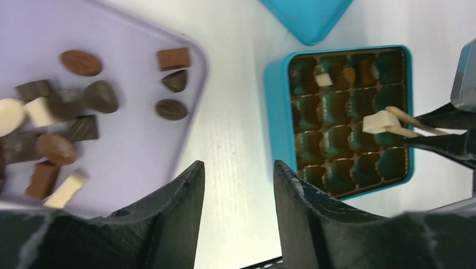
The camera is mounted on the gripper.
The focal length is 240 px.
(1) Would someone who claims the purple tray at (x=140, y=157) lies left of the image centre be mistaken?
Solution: no
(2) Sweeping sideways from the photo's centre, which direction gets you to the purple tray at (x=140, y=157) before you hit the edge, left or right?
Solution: left
